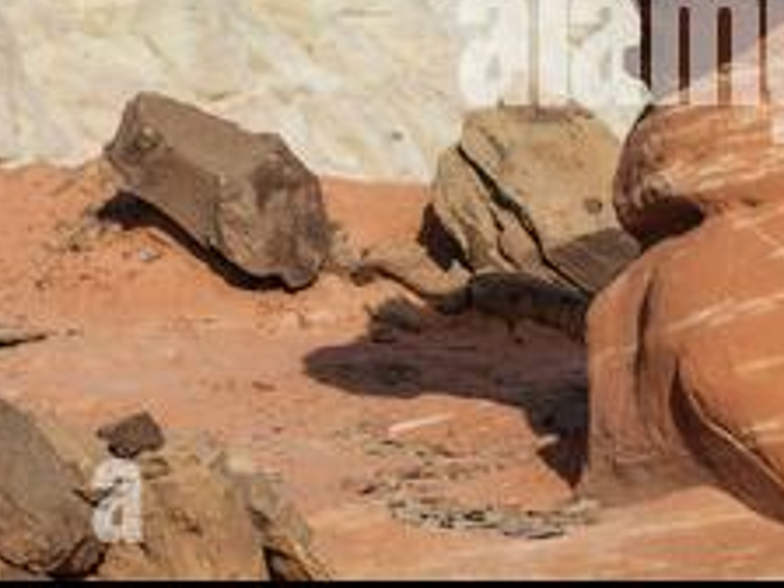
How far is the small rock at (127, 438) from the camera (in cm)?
628.1
